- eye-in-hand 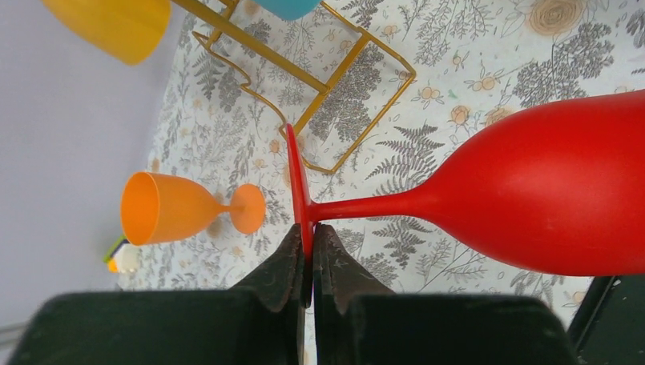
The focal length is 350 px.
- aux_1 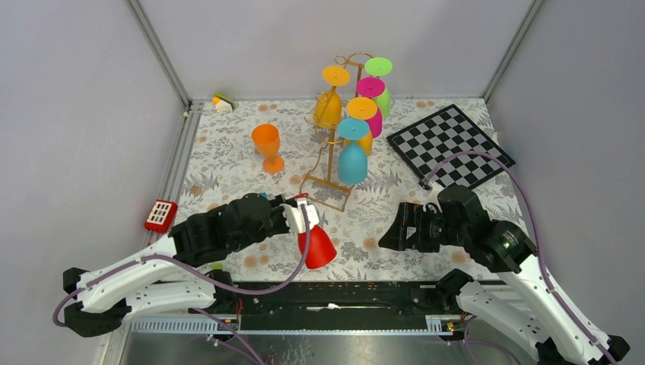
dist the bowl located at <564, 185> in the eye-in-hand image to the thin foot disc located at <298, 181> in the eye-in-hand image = 10 cm
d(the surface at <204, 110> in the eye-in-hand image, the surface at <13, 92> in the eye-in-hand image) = 27 cm
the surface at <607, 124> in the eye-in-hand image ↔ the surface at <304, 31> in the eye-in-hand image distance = 42 cm
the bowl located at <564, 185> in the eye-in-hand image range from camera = 12 cm
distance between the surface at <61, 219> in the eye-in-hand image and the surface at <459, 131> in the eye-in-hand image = 68 cm
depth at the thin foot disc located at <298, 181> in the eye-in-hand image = 13 cm
